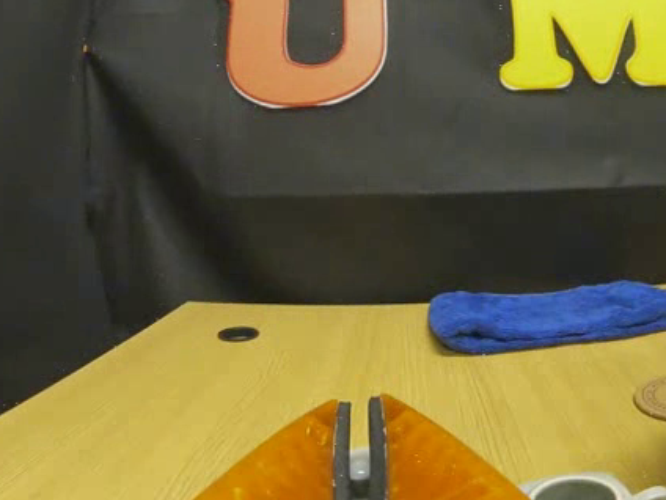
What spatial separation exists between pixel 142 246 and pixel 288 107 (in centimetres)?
38.2

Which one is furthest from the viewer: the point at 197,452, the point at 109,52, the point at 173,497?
the point at 109,52

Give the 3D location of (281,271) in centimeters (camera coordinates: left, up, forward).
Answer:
(8.1, -3.9, 79.0)

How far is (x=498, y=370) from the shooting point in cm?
48.7

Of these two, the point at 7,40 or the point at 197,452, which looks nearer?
the point at 197,452

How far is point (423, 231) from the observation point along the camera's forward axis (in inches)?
28.27

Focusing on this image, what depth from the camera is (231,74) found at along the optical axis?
30.17 inches

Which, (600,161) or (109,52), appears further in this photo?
(109,52)

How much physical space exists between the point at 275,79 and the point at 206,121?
0.140 m

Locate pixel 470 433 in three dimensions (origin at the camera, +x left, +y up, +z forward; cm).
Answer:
(-10.7, -16.9, 36.9)

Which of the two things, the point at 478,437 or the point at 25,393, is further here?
the point at 25,393

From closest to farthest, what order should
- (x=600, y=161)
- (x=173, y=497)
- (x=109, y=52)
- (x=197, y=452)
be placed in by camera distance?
(x=173, y=497)
(x=197, y=452)
(x=600, y=161)
(x=109, y=52)

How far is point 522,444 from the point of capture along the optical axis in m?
0.341

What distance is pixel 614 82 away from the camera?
61.3cm

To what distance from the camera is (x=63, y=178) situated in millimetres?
785

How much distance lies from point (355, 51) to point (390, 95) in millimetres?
100

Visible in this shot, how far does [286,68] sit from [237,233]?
0.309 meters

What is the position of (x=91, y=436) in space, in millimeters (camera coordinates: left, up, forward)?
(202, -183, 364)

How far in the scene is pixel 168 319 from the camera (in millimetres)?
698

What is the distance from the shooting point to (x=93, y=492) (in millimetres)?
284

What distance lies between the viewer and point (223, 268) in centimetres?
83.3

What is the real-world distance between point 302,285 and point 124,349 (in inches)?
12.19

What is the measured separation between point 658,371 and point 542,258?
308 mm
